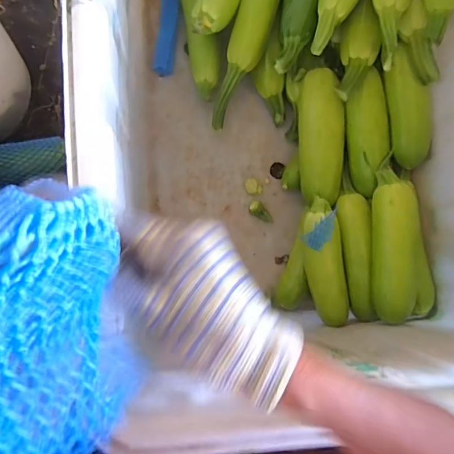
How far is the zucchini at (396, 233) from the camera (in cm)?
55.1
